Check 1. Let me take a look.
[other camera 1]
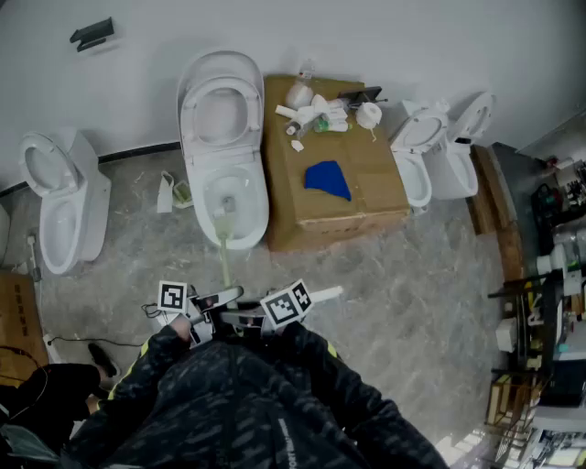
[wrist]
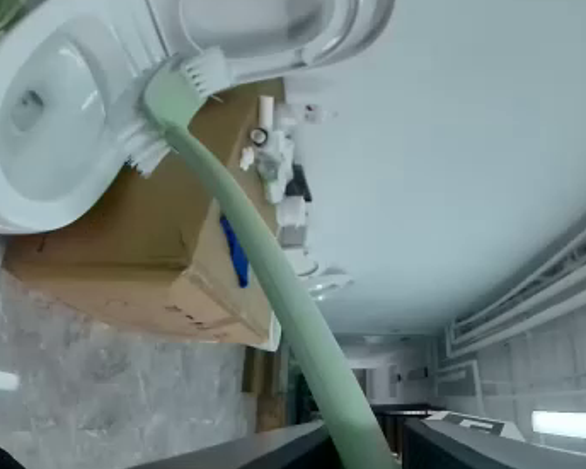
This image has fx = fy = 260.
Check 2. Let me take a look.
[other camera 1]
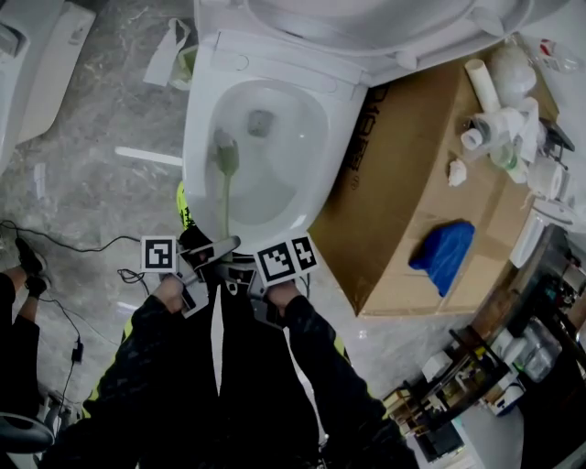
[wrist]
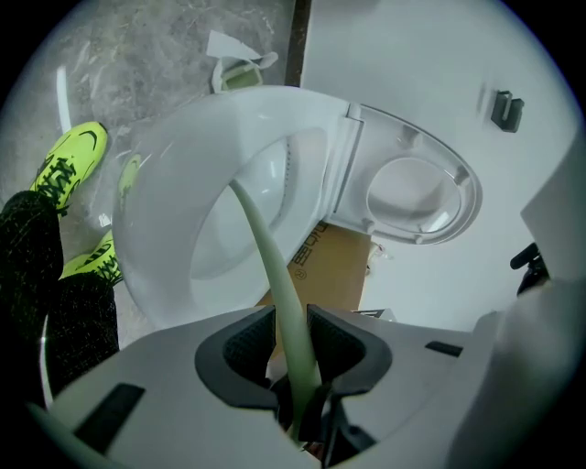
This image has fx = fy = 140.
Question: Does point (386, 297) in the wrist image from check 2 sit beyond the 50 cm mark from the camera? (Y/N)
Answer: Y

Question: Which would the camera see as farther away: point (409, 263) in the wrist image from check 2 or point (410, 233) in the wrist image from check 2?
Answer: point (409, 263) in the wrist image from check 2

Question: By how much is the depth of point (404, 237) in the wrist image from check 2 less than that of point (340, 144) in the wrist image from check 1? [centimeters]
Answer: 69.1

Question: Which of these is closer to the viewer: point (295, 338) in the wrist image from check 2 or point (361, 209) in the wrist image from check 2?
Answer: point (295, 338) in the wrist image from check 2

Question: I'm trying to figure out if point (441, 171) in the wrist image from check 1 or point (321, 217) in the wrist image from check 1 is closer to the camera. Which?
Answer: point (441, 171) in the wrist image from check 1

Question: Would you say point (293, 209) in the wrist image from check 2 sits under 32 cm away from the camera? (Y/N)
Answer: N

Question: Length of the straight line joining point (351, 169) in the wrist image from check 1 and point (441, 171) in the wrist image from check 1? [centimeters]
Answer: 44.5

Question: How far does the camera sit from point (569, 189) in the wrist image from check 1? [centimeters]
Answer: 94.2

